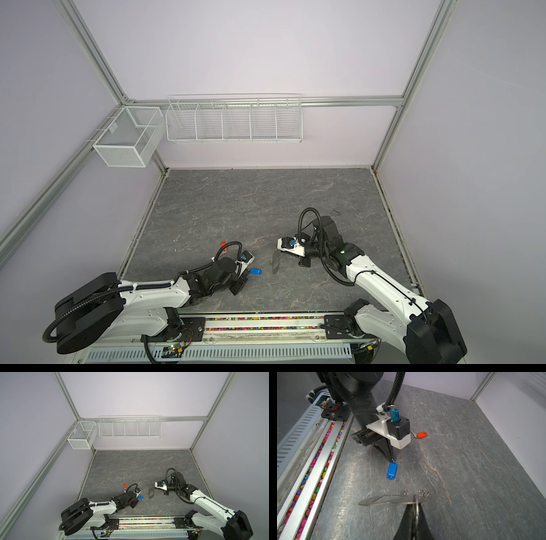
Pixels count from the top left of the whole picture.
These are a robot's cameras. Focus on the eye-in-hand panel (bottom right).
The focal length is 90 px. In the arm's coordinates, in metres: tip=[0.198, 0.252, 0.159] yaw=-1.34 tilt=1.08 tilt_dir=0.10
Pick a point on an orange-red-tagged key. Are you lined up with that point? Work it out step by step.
Orange-red-tagged key: pixel (421, 435)
Going straight down, the gripper lands at: (411, 506)
Gap right in the picture ≈ 0.075 m
Gap up in the picture ≈ 0.243 m
Picture right, in the arm's axes = (cos(yaw), sin(yaw)) = (cos(-1.34), sin(-1.34)) = (0.229, -0.973)
Picture up, in the arm's axes = (-sin(yaw), cos(yaw)) = (0.973, 0.229)
Move = gap right × picture right + gap up × picture up = 0.075 × (0.229, -0.973) + 0.243 × (0.973, 0.229) = (0.254, -0.017) m
New position = tip + move = (0.198, 0.252) + (0.254, -0.017) = (0.452, 0.235) m
Distance to move = √(0.254² + (-0.017)²) = 0.255 m
Lined up (within 0.02 m)? 0.255 ≥ 0.02, so no
